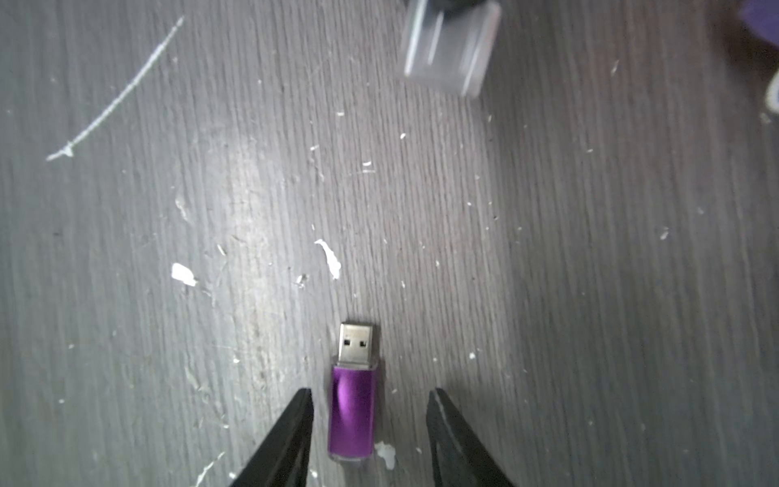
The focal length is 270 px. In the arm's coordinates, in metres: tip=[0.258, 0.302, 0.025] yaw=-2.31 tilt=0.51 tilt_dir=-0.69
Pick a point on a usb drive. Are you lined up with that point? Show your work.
Usb drive: pixel (351, 412)
Where the gripper would land: (377, 392)
Error right in the image ≈ -0.009 m
Error up in the image ≈ -0.006 m
Image right, in the arm's axes = (cos(yaw), sin(yaw)) = (cos(-2.31), sin(-2.31)) = (-0.674, -0.739)
Image up, in the arm's axes = (-sin(yaw), cos(yaw)) = (0.739, -0.674)
Move = error right * image right + error up * image up = -0.009 * (-0.674, -0.739) + (-0.006) * (0.739, -0.674) = (0.002, 0.011) m
New position = tip + move = (0.258, 0.302) + (0.002, 0.011) = (0.260, 0.313) m
Distance to move = sqrt(0.002^2 + 0.011^2) = 0.011 m
Lined up (within 0.02 m)? 0.011 < 0.02, so yes
